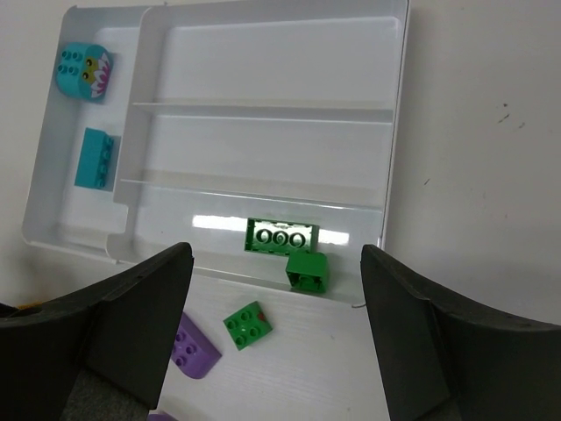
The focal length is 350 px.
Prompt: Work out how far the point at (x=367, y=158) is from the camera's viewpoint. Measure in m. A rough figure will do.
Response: 0.31

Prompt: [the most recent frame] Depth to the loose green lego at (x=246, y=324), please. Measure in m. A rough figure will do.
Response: 0.31

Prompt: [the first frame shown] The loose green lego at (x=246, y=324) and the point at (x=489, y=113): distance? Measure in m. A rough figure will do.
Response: 0.28

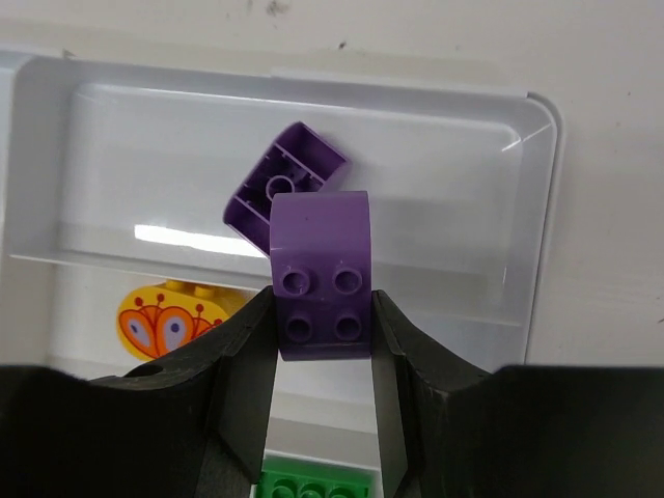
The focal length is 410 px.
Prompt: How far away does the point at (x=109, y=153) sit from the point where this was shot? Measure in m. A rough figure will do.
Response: 0.23

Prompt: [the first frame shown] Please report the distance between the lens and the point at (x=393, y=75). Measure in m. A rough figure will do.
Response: 0.31

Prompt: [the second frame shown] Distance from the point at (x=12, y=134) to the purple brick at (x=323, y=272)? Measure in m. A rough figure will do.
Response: 0.19

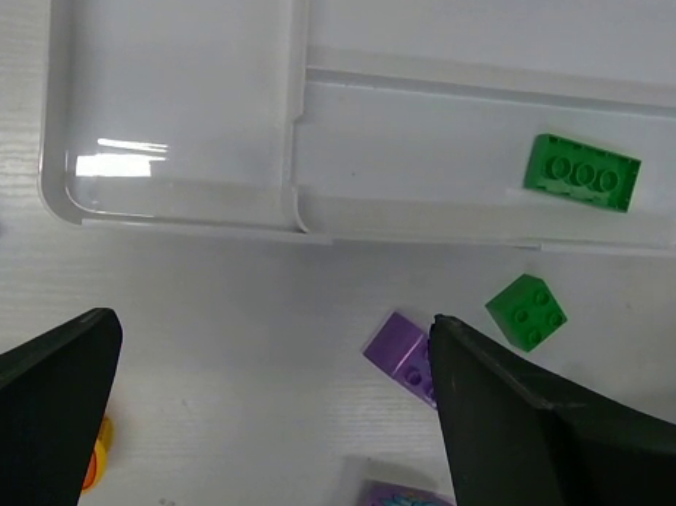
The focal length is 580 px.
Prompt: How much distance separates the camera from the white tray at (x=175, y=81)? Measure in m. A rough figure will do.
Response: 0.28

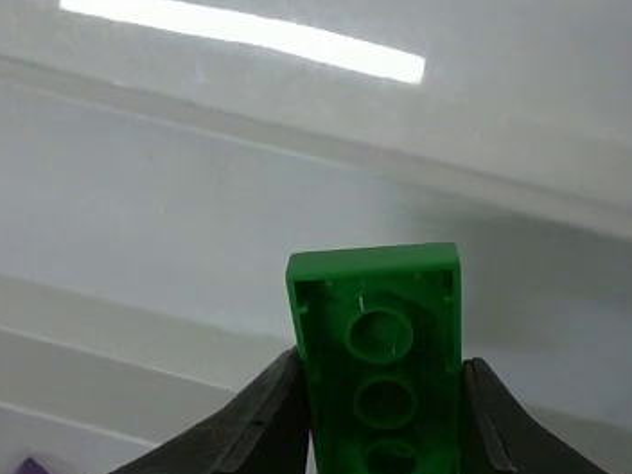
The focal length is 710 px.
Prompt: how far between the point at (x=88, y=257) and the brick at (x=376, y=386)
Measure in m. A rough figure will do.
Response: 0.11

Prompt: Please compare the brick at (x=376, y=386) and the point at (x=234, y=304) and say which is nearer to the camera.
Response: brick at (x=376, y=386)

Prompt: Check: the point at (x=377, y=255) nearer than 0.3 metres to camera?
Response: Yes.

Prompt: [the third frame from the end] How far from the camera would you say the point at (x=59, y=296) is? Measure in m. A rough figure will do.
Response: 0.24

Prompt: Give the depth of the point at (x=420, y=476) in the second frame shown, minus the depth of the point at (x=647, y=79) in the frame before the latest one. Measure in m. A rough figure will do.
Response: -0.29

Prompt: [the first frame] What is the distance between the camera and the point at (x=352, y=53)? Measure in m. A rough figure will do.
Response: 0.32

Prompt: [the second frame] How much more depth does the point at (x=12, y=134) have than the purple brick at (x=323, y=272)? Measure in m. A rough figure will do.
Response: 0.07

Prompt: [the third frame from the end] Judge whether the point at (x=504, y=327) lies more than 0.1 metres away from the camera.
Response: Yes.

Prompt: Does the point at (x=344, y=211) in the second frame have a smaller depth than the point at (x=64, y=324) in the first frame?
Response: No.

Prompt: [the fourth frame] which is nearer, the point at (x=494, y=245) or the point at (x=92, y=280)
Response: point at (x=494, y=245)

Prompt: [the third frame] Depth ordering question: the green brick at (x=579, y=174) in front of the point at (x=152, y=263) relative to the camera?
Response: No.

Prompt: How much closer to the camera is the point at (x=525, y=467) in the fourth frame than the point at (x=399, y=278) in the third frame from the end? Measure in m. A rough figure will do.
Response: 0.14

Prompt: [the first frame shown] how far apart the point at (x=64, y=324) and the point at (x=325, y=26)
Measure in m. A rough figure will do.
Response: 0.34

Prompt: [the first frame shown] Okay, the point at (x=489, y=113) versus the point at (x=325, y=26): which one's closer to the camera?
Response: point at (x=489, y=113)

